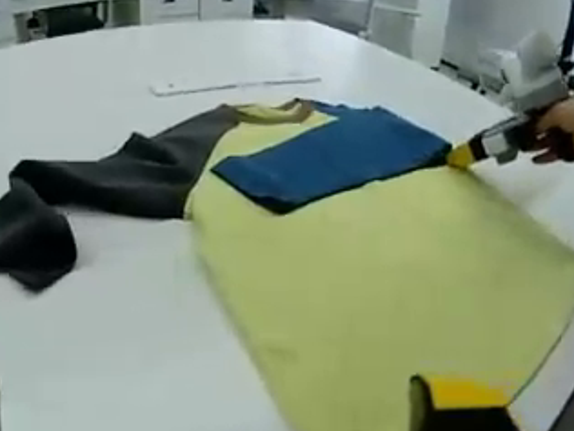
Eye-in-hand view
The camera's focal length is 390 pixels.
Give me the depth of the spot at [364, 84].
(A) 26.9 inches
(B) 55.5 inches
(C) 13.0 inches
(D) 114.8 inches
A
Say the depth of the spot at [59, 297].
(A) 8.5 inches
(B) 4.1 inches
A
How far is the spot at [277, 35] away from the spot at [247, 99]?
(A) 36.8 inches
(B) 20.4 inches
B
How far away from the viewer does the spot at [277, 35] sit?
(A) 37.5 inches
(B) 9.2 inches
(C) 18.6 inches
(D) 76.0 inches
A
Tell me whether the spot at [40, 17] is closer to the camera than the spot at [275, 359].
(A) No
(B) Yes
A
